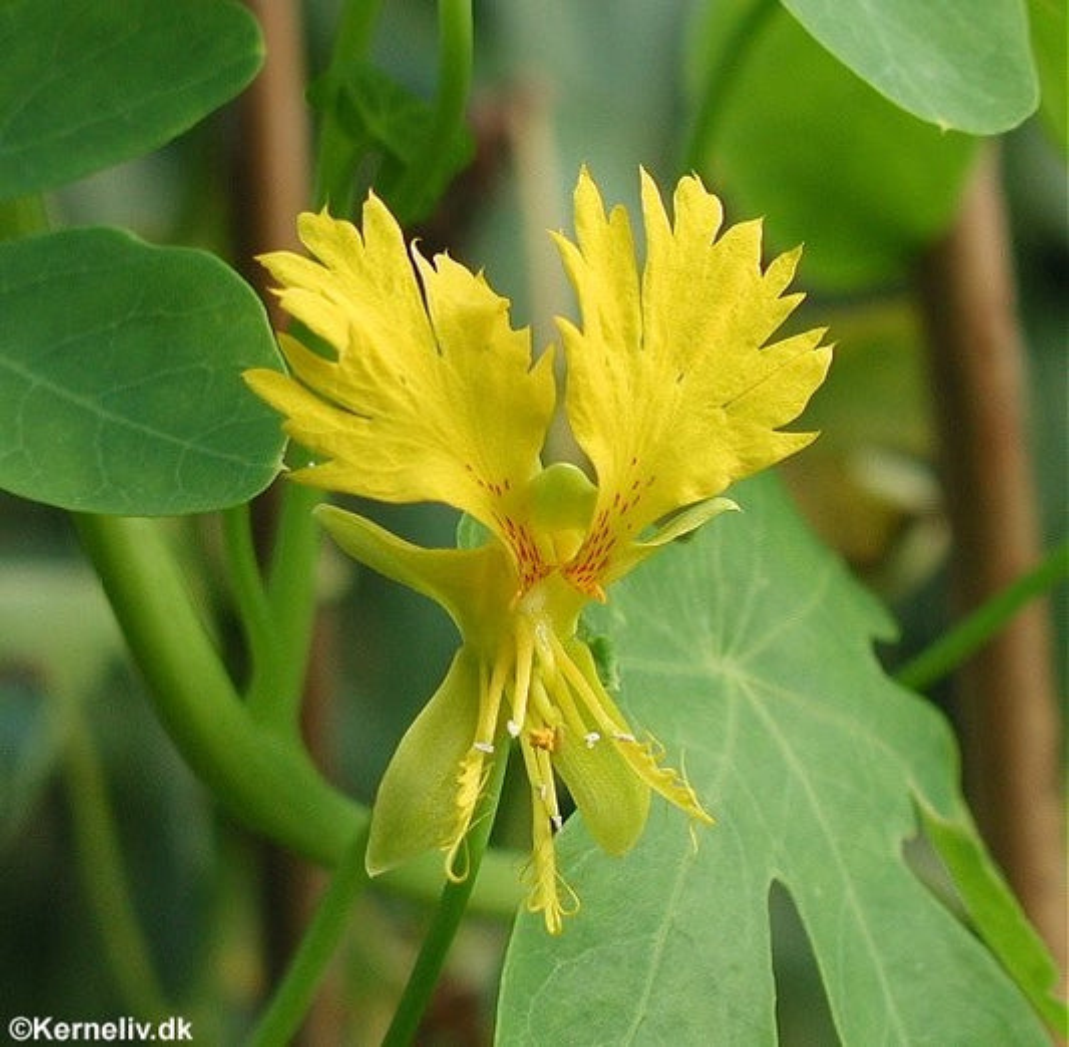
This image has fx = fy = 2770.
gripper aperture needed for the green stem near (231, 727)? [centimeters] I'd put it at 0.4 cm.
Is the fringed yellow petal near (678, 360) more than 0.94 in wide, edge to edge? Nope.
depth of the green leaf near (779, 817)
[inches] I'd estimate 5.9 in.
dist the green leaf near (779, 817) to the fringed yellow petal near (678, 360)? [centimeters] ~3.7 cm
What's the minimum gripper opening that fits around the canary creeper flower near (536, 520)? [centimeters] It measures about 2.2 cm.
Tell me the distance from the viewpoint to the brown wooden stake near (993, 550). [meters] Roughly 0.201 m.
